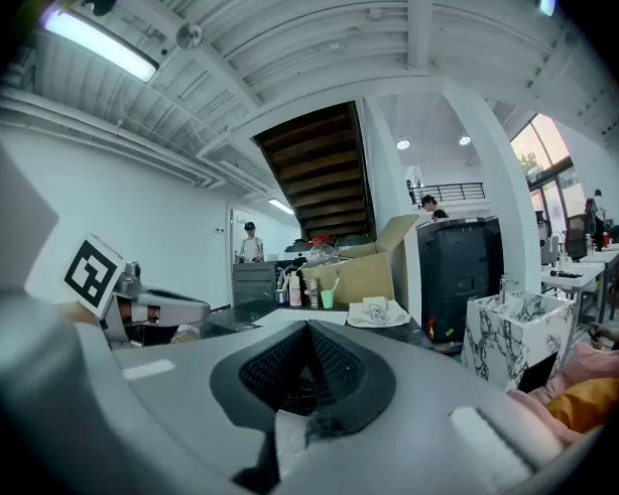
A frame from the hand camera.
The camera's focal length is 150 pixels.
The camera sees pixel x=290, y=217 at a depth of 14 feet.
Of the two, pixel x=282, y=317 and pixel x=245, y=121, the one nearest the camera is pixel x=282, y=317.
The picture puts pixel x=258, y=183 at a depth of 9 feet.
